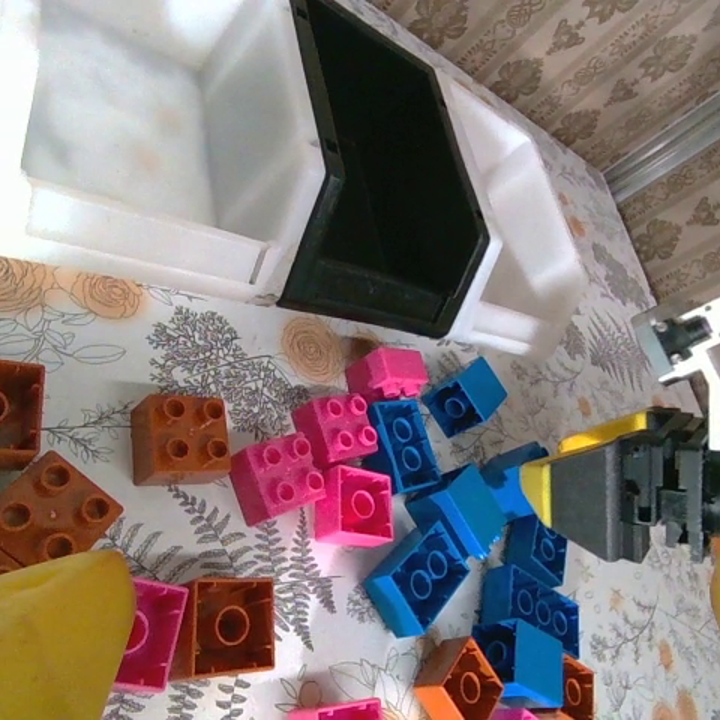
Suppose the small orange-brown studded plastic brick seen at x=180, y=431 gets nudged to the right in the picture; would it end up more centred? Answer: yes
Facing the camera, which way do I nudge the pink brick seen at x=336, y=426 so it gets nearer the small orange-brown studded plastic brick seen at x=180, y=431, my left or right? Answer: right
As the wrist camera sees it, which direction, right or left, brings the gripper toward contact with the magenta brick seen at x=276, y=479? Answer: left
